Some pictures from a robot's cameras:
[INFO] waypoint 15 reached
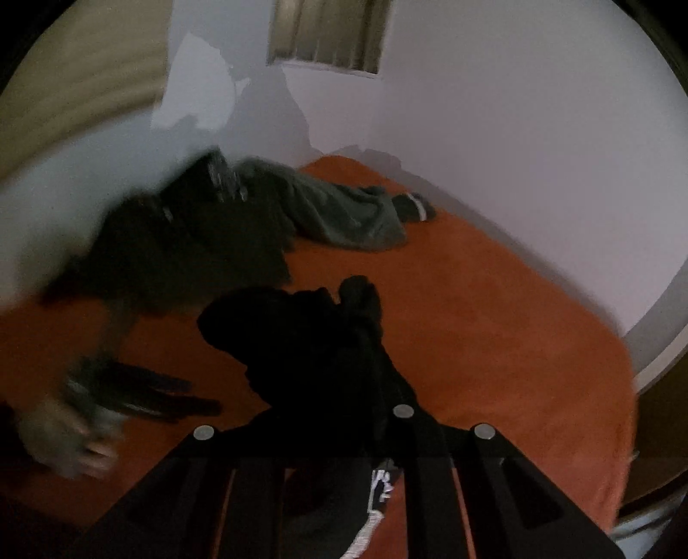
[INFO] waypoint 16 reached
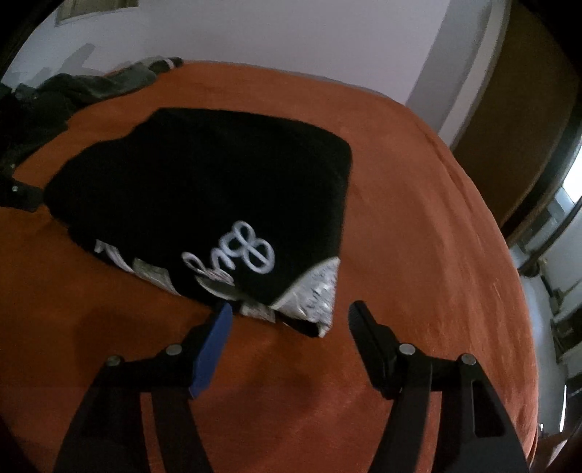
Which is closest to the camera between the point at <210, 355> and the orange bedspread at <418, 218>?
the point at <210, 355>
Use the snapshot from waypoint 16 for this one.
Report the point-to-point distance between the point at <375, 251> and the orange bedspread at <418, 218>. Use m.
about 0.10 m
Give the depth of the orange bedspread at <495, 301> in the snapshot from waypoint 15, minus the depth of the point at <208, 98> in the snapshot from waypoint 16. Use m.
0.21 m
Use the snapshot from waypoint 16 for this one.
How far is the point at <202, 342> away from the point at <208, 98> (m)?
about 0.46 m
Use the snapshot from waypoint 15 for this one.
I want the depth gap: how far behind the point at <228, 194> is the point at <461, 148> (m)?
about 0.30 m
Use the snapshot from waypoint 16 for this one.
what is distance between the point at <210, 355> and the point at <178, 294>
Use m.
about 0.09 m
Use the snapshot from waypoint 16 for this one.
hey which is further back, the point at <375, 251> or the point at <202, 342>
the point at <375, 251>
